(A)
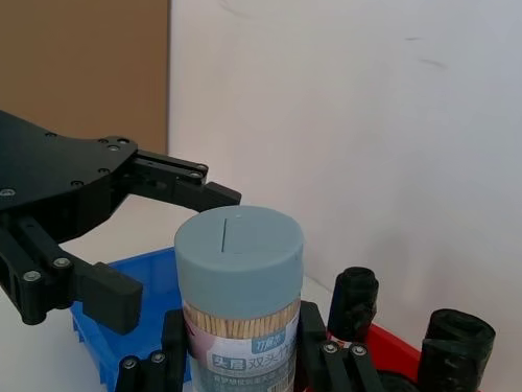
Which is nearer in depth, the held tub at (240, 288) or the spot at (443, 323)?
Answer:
The held tub at (240, 288).
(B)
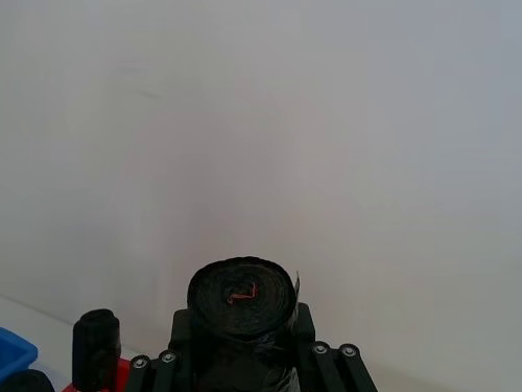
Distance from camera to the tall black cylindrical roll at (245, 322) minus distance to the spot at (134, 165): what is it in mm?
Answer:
-355 mm.
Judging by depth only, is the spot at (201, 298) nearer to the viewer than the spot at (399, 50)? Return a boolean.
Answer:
True
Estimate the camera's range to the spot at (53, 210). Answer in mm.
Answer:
546 mm.
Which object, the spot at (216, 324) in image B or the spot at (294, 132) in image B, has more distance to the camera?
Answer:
The spot at (294, 132) in image B.
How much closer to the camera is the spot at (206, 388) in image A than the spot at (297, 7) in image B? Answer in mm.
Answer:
249 mm.
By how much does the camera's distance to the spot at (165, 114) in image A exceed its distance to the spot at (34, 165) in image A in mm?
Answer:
743 mm.
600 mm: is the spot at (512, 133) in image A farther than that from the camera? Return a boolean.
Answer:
False
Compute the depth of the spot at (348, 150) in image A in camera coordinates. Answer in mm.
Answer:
574 mm.
